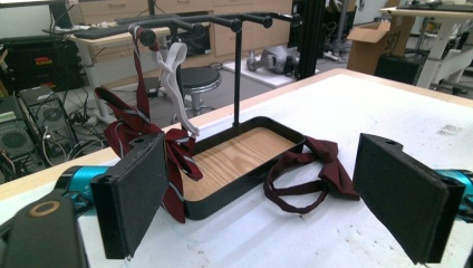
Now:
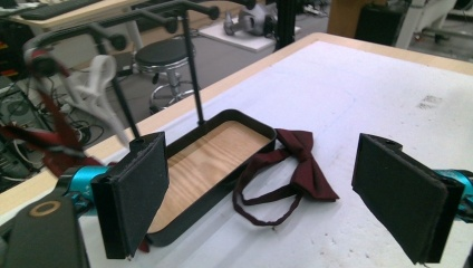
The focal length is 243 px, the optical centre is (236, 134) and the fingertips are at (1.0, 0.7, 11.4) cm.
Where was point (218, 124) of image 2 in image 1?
[249, 129]
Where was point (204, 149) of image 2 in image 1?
[237, 146]
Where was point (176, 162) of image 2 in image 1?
[211, 154]
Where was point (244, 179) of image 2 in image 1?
[275, 172]
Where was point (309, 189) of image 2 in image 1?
[336, 183]
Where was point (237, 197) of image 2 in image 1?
[268, 186]
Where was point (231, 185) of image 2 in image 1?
[262, 178]
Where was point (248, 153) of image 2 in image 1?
[276, 153]
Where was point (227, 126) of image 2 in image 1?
[257, 131]
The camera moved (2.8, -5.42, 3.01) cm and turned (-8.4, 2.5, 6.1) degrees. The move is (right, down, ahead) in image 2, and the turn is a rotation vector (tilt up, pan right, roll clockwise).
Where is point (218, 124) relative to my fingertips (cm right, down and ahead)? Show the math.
In image 1: (249, 129)
Lens distortion: small
Without the rotation = (249, 129) rotated by (8.4, -2.5, -6.1) degrees = (236, 92)
Parallax in y = 92 - 124 = -32 px
Pixels from centre = 92 - 134 = -42 px
Depth = (focal length · move down - pixels from centre · move ahead) / parallax = (243 · (-5.42) - (-42) · 3.01) / (-32) = (-1317.06 - (-126.42)) / (-32) = -1190.64 / (-32) = 37.2 cm
Right of the camera = (x - centre x) · depth / focal length = (218 - 236) · 37.2 / 243 = -2.8 cm
Down from the camera = (y - centre y) · depth / focal length = (124 - 134) · 37.2 / 243 = -1.5 cm
From the fingertips = (right, down, depth) - fingertips = (-2.8, -1.5, 37.2) - (1.0, 0.7, 11.4) = (-3.8, -2.2, 25.8) cm
Between the fingers? no
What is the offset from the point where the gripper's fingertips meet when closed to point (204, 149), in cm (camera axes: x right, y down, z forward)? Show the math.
In image 1: (237, 146)
Lens distortion: small
Without the rotation = (237, 146) rotated by (8.4, -2.5, -6.1) degrees = (226, 111)
Parallax in y = 111 - 149 = -38 px
Pixels from centre = 111 - 134 = -23 px
Depth = (focal length · move down - pixels from centre · move ahead) / parallax = (243 · (-5.42) - (-23) · 3.01) / (-38) = (-1317.06 - (-69.23)) / (-38) = -1247.83 / (-38) = 32.8 cm
Right of the camera = (x - centre x) · depth / focal length = (204 - 236) · 32.8 / 243 = -4.3 cm
Down from the camera = (y - centre y) · depth / focal length = (149 - 134) · 32.8 / 243 = 2.0 cm
From the fingertips = (right, down, depth) - fingertips = (-4.3, 2.0, 32.8) - (1.0, 0.7, 11.4) = (-5.3, 1.3, 21.4) cm
Between the fingers? no
